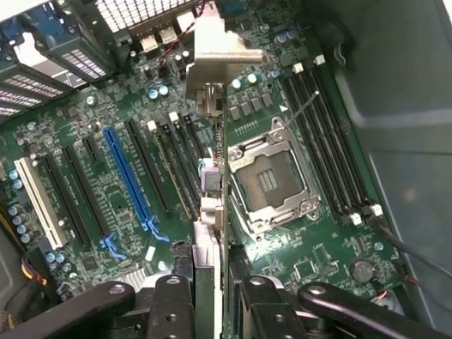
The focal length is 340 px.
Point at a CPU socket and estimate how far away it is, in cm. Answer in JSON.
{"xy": [274, 192], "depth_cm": 31.0}
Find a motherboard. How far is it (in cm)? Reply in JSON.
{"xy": [108, 157], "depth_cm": 30.8}
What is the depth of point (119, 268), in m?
0.314
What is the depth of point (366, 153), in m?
0.308
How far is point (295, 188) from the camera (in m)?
0.310
